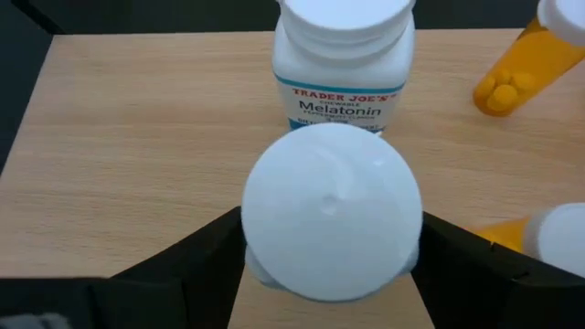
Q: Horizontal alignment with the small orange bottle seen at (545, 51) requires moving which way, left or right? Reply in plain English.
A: The lateral correction needed for the small orange bottle seen at (545, 51) is to the right.
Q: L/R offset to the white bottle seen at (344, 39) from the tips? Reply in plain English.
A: Measured left/right from the fingertips, the white bottle seen at (344, 39) sits 0.003 meters right.
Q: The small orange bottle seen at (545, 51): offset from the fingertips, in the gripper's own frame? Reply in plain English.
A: In the gripper's own frame, the offset from the fingertips to the small orange bottle seen at (545, 51) is 0.084 meters right, 0.057 meters up and 0.023 meters forward.
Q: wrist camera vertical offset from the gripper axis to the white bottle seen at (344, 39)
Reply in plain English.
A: Seen from the wrist camera, the white bottle seen at (344, 39) sits off the gripper axis vertically, at 0.060 meters up.
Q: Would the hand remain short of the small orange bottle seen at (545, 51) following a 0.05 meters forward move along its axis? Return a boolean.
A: False
